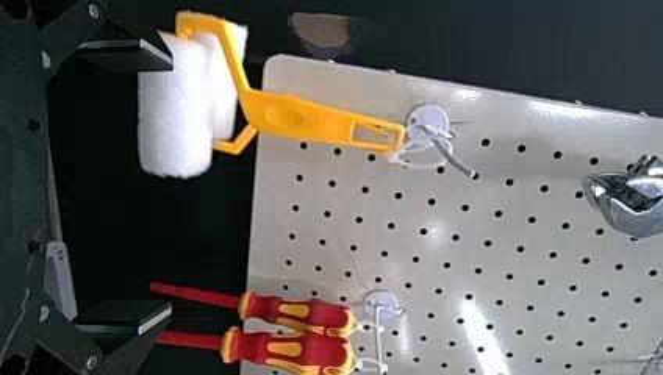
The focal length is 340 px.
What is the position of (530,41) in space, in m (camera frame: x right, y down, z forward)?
(0.166, -0.121, 0.279)

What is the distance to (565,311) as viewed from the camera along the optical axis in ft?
1.030

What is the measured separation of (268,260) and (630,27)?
366 millimetres

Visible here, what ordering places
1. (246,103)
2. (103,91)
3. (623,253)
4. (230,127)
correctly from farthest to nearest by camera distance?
(103,91) > (623,253) > (230,127) > (246,103)

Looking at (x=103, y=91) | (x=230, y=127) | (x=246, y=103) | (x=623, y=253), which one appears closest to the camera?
(x=246, y=103)

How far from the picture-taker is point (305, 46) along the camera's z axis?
0.301 metres

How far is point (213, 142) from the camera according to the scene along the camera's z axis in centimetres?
23.9

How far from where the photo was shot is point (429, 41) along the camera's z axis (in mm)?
287

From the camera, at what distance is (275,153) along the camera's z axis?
29.1cm

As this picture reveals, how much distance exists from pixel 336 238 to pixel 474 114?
0.515 ft

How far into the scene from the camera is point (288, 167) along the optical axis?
29.4 centimetres

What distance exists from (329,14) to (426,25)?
3.26 inches

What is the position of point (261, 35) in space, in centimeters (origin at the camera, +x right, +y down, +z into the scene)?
(-6.3, -13.6, 30.2)

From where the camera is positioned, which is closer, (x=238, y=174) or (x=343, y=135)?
(x=343, y=135)

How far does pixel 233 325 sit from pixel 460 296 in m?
0.255

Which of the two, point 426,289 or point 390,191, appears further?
point 426,289

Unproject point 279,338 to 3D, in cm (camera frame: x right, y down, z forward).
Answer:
(-4.1, 11.7, 26.0)

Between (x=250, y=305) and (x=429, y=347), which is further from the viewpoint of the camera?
(x=429, y=347)

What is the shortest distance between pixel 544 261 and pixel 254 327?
0.290 meters

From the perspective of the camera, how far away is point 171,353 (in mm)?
423

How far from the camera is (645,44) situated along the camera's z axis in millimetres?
272

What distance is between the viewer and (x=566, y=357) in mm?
329

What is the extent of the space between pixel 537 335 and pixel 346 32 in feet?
1.105
